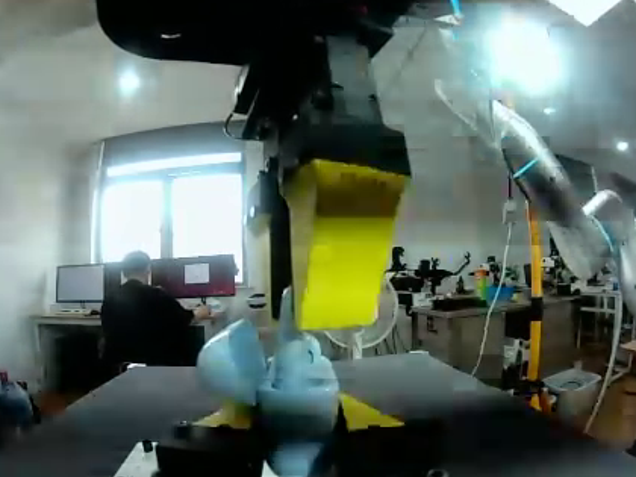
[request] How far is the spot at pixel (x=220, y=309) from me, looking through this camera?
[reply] Approx. 211.5 centimetres.
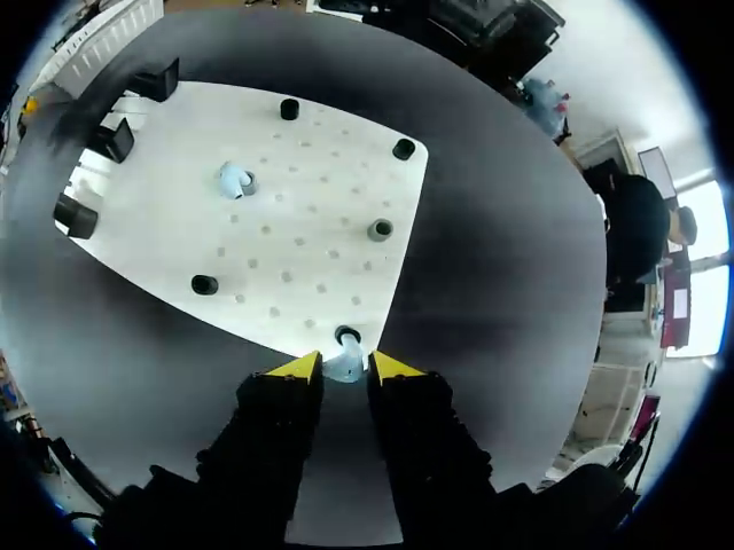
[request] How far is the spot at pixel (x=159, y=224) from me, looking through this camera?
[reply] Approx. 11.2 centimetres.
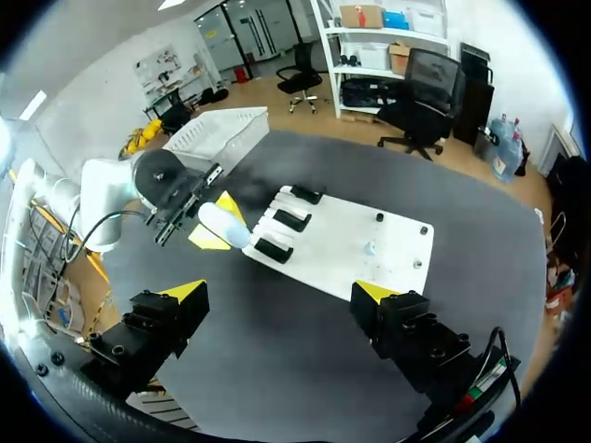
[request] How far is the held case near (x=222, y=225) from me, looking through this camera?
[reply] Approx. 16.8 centimetres.
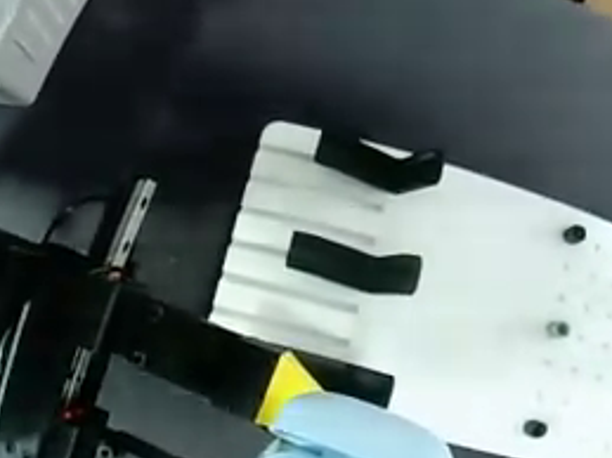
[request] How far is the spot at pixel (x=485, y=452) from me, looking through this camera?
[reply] Approx. 25.9 centimetres.
